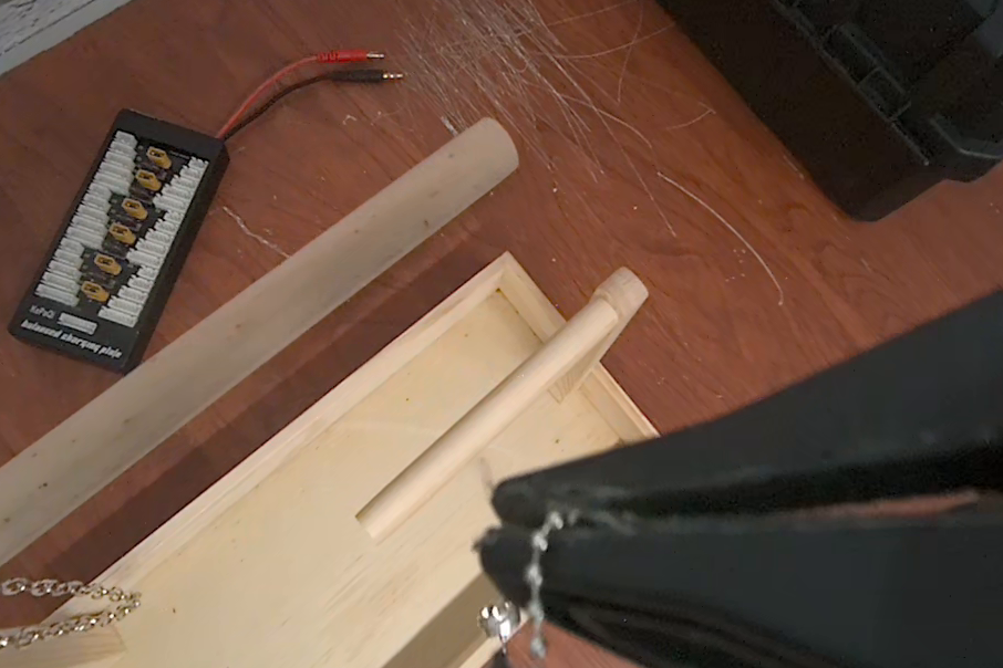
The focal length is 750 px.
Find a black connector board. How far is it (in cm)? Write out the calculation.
Pixel: (95, 296)
Edges: (68, 355), (172, 124)
Size in pixels = √((172 − 68)² + (355 − 124)²) = 253 px
Physical size ≈ 14.1 cm
Distance from the camera = focal length × physical size / size in pixels = 750 × 14.1 / 253 = 41.8 cm
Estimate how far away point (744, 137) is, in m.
0.530
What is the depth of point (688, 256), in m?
0.494
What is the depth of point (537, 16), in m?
0.542
